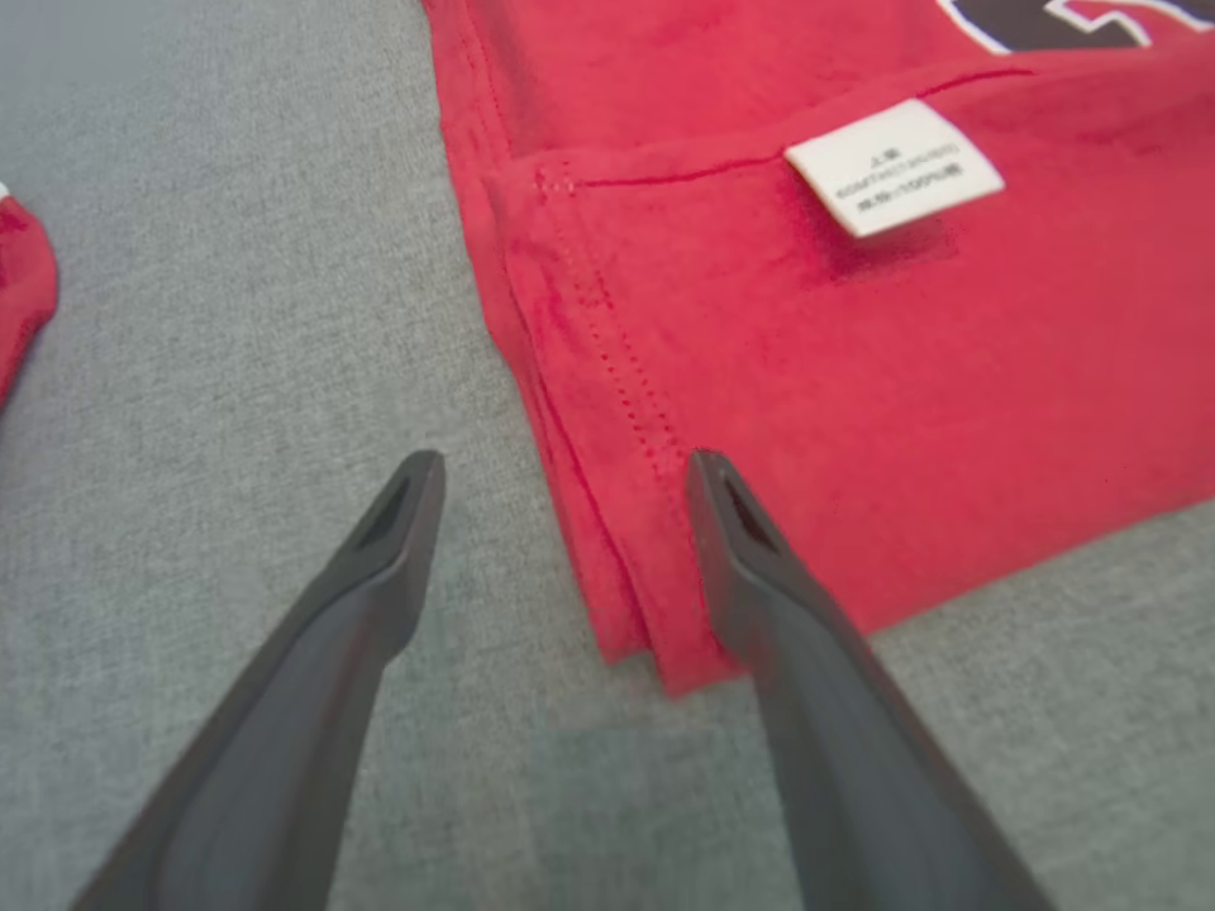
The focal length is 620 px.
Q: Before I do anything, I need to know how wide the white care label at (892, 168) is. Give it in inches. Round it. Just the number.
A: 1
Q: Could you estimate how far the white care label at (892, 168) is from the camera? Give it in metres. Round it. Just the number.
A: 0.12
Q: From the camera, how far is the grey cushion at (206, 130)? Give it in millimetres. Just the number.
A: 183
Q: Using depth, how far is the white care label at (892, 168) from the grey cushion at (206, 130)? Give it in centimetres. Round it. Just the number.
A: 19
